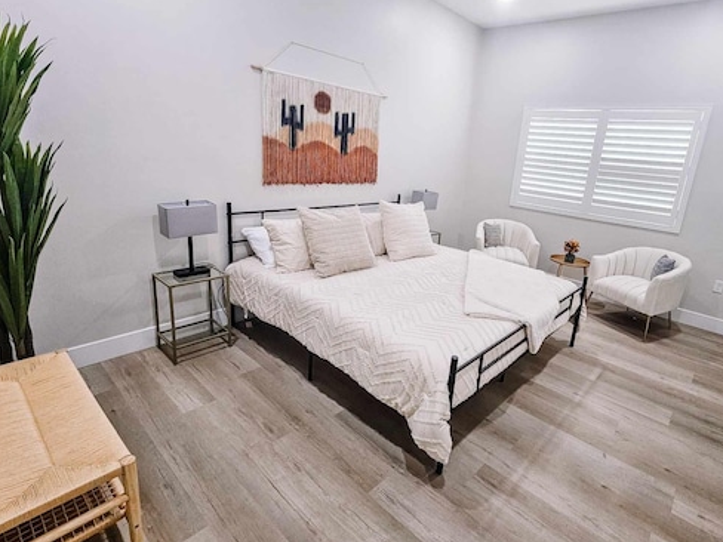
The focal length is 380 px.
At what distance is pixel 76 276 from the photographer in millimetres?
2644

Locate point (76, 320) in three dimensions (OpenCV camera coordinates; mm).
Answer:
(-1842, 312, 2724)

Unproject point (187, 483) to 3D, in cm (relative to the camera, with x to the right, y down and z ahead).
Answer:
(-80, 100, 195)

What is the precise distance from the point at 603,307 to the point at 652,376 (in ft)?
4.66

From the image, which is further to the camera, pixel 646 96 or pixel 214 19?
pixel 646 96

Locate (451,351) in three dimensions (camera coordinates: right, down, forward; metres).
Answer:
(0.48, 0.42, 1.96)

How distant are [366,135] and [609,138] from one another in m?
2.69

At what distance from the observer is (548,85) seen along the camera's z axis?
418 cm

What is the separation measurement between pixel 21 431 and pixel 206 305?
1.75 meters

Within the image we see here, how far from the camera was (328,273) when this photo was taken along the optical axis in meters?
2.99

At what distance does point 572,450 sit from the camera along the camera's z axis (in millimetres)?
2103

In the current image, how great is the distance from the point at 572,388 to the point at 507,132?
3.39 m

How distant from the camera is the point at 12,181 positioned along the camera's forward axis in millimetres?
1824

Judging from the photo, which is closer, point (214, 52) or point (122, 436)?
point (122, 436)

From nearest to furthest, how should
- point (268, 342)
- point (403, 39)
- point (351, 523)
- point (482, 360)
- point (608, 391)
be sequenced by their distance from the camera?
point (351, 523) → point (482, 360) → point (608, 391) → point (268, 342) → point (403, 39)

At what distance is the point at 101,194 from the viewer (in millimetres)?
2590

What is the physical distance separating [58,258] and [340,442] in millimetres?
2055

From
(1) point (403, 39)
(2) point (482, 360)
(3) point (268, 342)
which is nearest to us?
(2) point (482, 360)

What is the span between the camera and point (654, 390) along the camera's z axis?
2.62 metres

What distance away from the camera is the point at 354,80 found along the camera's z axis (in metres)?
3.57

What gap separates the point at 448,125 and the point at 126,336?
4.06 m

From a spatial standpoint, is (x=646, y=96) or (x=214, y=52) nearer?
(x=214, y=52)

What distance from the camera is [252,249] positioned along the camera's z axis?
10.8 ft
